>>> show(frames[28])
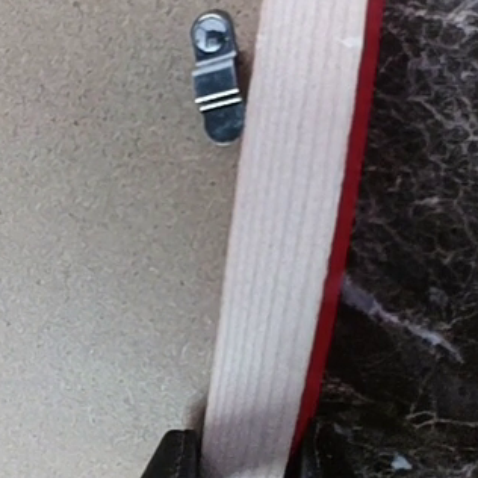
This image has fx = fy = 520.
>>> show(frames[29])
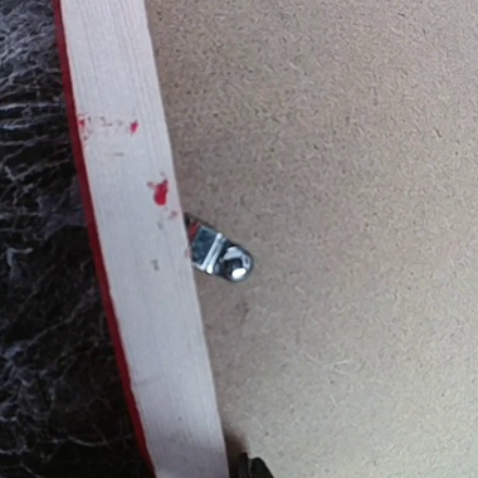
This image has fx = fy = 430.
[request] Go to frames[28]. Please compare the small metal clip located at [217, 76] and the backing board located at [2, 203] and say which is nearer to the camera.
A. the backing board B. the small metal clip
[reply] B
